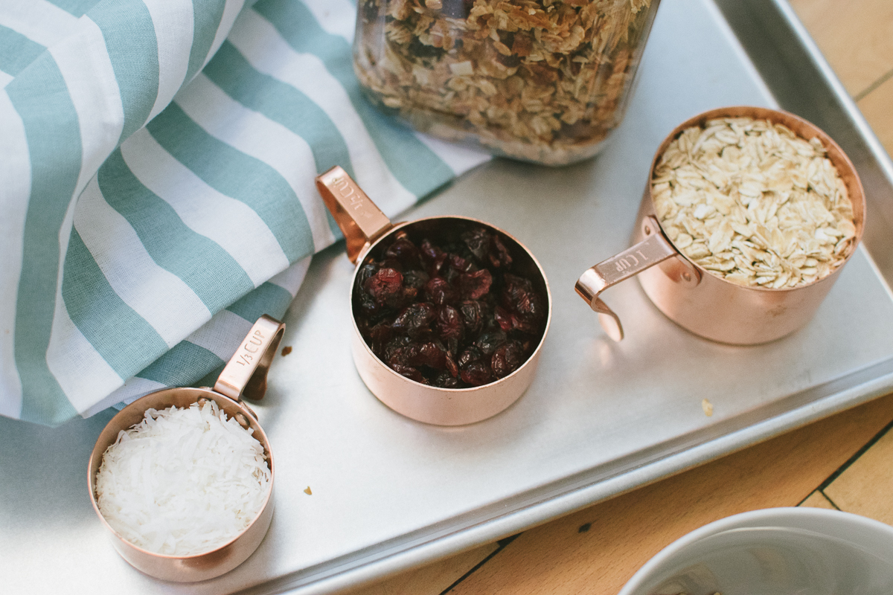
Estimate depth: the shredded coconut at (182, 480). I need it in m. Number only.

0.415

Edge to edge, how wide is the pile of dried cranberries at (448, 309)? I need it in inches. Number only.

3.0

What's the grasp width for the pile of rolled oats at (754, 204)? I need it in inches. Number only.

3.5

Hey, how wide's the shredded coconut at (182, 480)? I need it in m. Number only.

0.062

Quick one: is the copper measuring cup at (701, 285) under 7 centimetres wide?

Nope

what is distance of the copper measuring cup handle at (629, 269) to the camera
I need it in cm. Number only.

44.4

